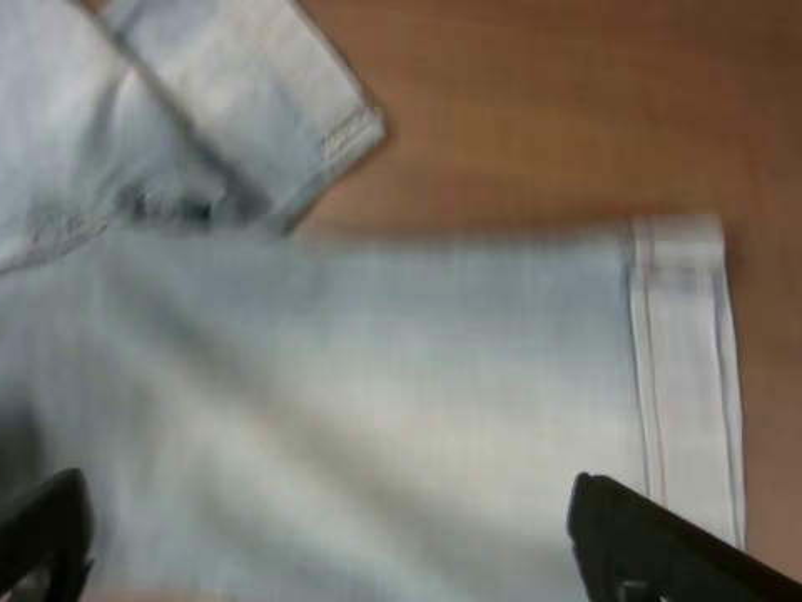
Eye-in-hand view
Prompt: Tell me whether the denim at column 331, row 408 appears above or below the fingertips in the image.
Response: above

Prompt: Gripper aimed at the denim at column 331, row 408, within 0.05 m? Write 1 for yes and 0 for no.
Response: 0

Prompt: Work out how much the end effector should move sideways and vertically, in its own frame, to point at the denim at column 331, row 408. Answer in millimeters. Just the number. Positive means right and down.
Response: -7, 105

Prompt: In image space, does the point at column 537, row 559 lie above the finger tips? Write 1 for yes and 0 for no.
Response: 0

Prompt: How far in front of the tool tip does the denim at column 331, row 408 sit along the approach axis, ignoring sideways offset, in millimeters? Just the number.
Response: 172

